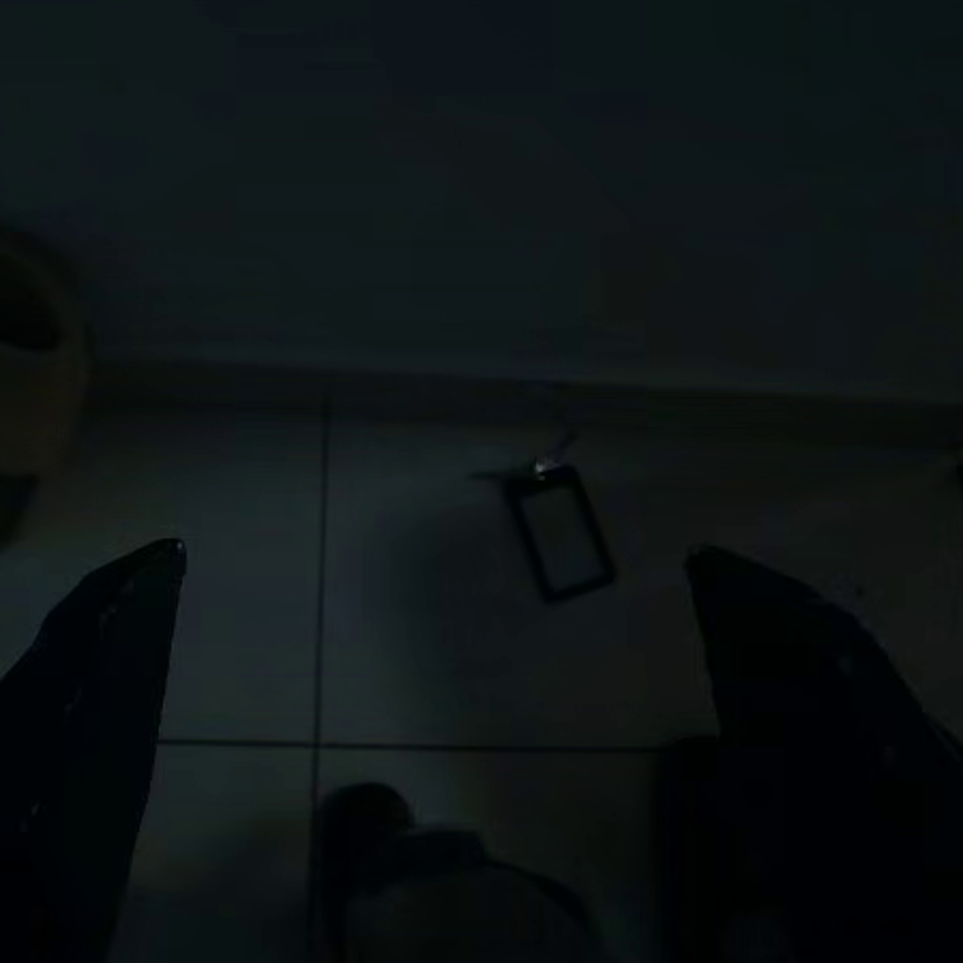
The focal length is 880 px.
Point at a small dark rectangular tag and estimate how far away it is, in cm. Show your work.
Pixel: (565, 532)
Edges: (534, 466), (582, 592)
Apparent size = sqrt((582 - 534)**2 + (592 - 466)**2) = 135 px
Real size ~ 11.0 cm
Depth = focal length * real size / apparent size = 880 * 11.0 / 135 = 71.7 cm
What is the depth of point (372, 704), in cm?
65.9
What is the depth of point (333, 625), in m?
0.67
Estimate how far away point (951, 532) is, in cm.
77.5
